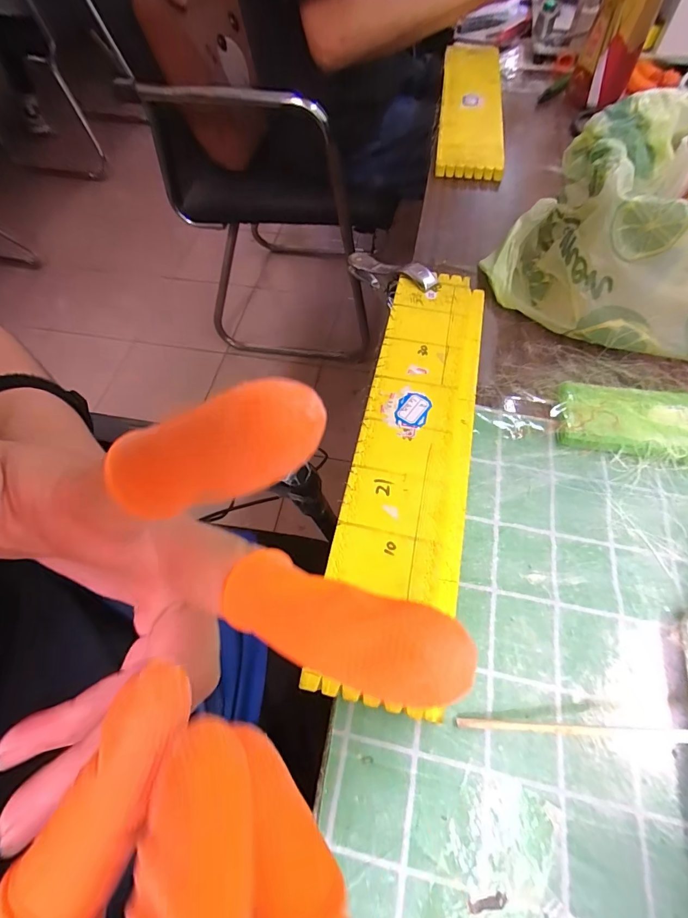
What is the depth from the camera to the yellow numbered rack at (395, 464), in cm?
30.1
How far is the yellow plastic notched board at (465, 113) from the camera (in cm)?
56.5
